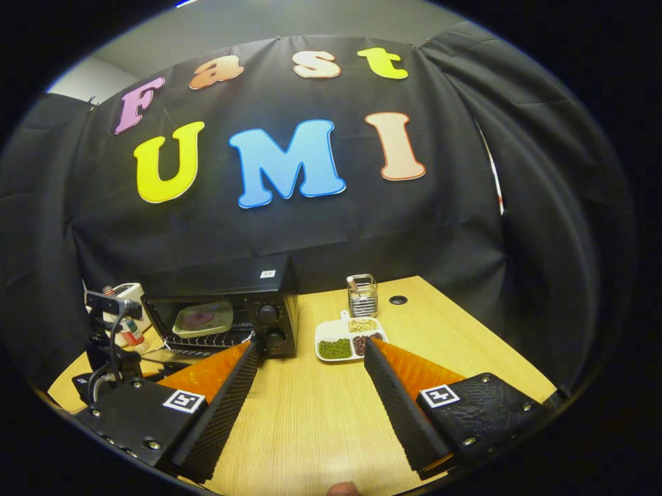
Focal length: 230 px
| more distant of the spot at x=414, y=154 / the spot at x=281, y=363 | The spot at x=414, y=154 |
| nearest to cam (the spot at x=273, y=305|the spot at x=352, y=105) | The spot at x=273, y=305 |
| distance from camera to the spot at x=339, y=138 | 65 cm |
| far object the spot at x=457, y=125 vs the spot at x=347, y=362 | The spot at x=457, y=125 |
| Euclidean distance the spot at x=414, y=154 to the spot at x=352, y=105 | 29 cm |
